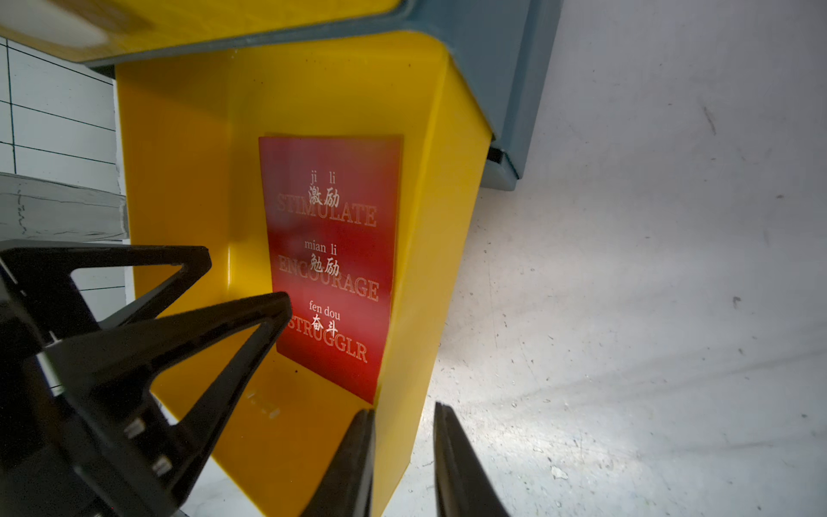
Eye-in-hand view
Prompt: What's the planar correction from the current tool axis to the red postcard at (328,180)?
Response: 4.3cm to the left and 5.2cm up to line up with the red postcard.

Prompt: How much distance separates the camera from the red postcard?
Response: Maybe 16.3cm.

